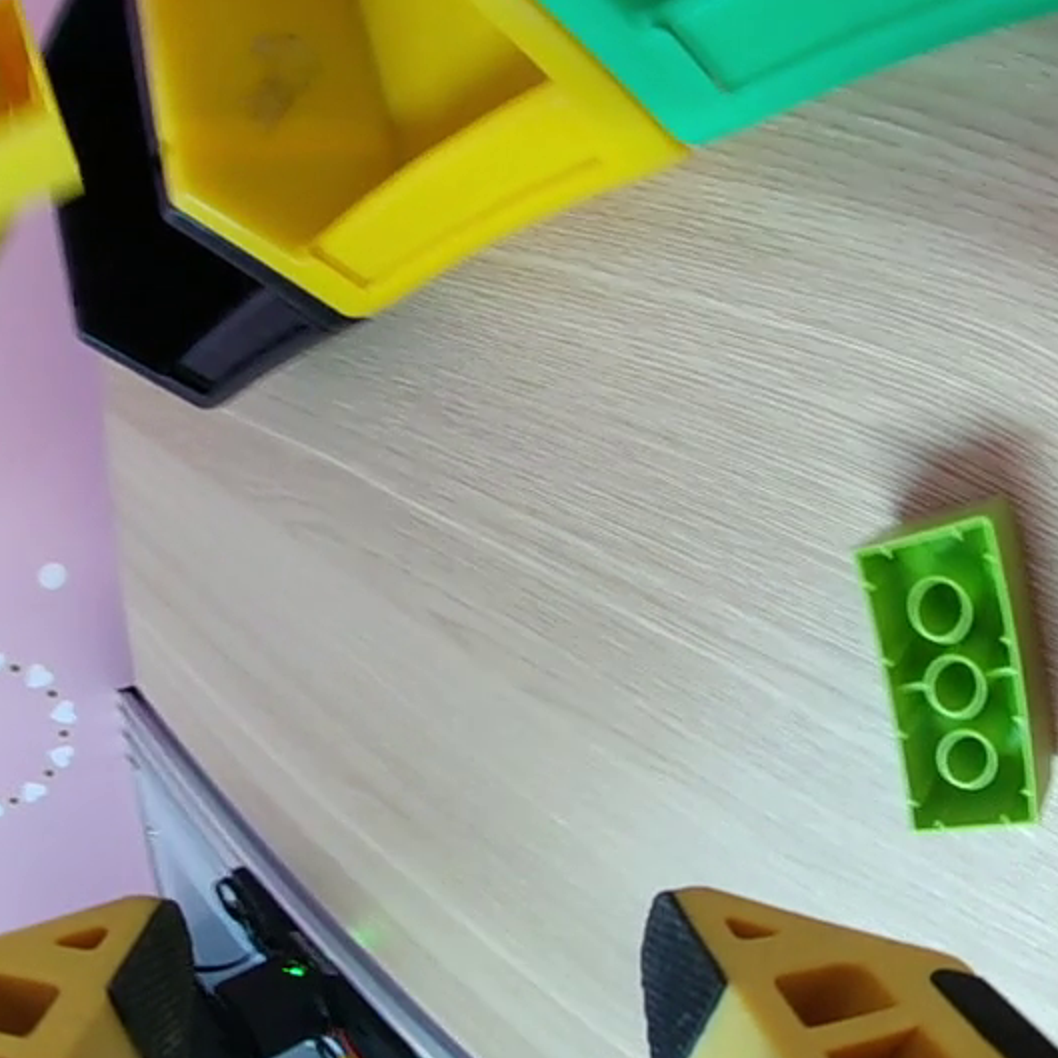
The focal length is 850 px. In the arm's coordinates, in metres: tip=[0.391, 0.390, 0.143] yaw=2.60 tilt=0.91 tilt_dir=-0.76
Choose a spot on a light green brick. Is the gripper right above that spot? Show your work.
Light green brick: pixel (955, 673)
Spot straight below the gripper: (872, 625)
Gap right in the picture ≈ 0.026 m
Gap up in the picture ≈ 0.004 m
Picture right, in the arm's axes = (cos(yaw), sin(yaw)) = (cos(2.60), sin(2.60)) = (-0.857, 0.516)
Picture up, in the arm's axes = (-sin(yaw), cos(yaw)) = (-0.516, -0.857)
Move = gap right * picture right + gap up * picture up = 0.026 * (-0.857, 0.516) + 0.004 * (-0.516, -0.857) = (-0.024, 0.010) m
New position = tip + move = (0.391, 0.390) + (-0.024, 0.010) = (0.367, 0.400) m
Length of the move = sqrt((-0.024)^2 + 0.010^2) = 0.026 m
Lined up (within 0.02 m)? 0.026 >= 0.02, so no
